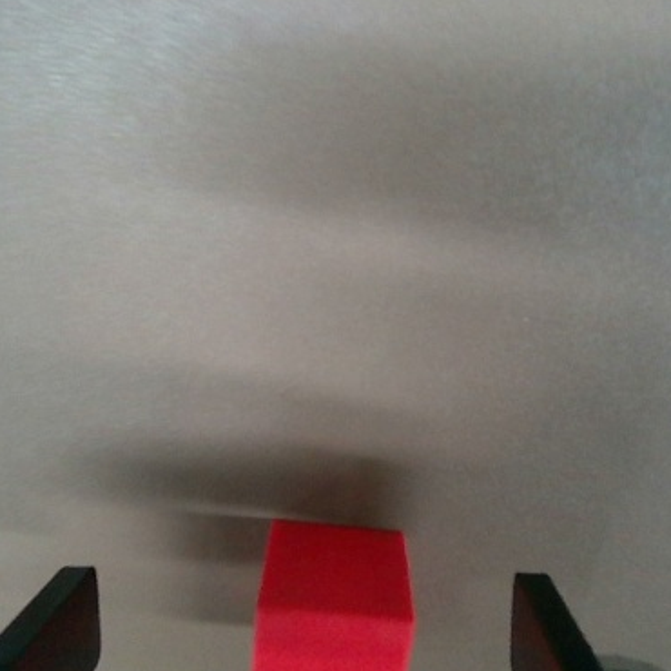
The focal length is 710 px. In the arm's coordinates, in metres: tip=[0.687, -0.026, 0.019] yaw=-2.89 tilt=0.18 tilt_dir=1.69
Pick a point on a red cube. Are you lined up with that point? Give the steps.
Red cube: pixel (336, 648)
Spot straight below the gripper: (305, 616)
Offset right in the picture ≈ 0.008 m
Offset up in the picture ≈ 0.002 m
Picture right, in the arm's axes = (cos(yaw), sin(yaw)) = (cos(-2.89), sin(-2.89)) = (-0.969, -0.249)
Picture up, in the arm's axes = (-sin(yaw), cos(yaw)) = (0.249, -0.969)
Move = offset right · picture right + offset up · picture up = 0.008 · (-0.969, -0.249) + 0.002 · (0.249, -0.969) = (-0.007, -0.004) m
New position = tip + move = (0.687, -0.026) + (-0.007, -0.004) = (0.680, -0.030) m
Distance to move = √((-0.007)² + (-0.004)²) = 0.008 m
Lined up (within 0.02 m)? 0.008 < 0.02, so yes
